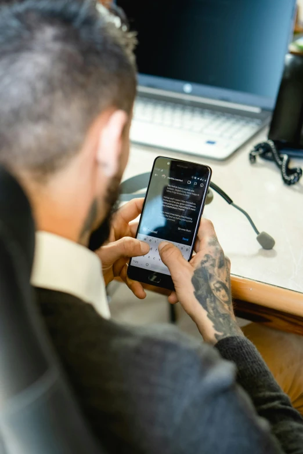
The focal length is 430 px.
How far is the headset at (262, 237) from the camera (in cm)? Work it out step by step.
Endpoints: (121, 187), (274, 239)
Physical size ≈ 31.9 cm
Size in the image = √((274 - 121)² + (239 - 187)²) = 162 px
Distance = focal length × physical size / size in the image = 430 × 31.9 / 162 = 84.7 cm
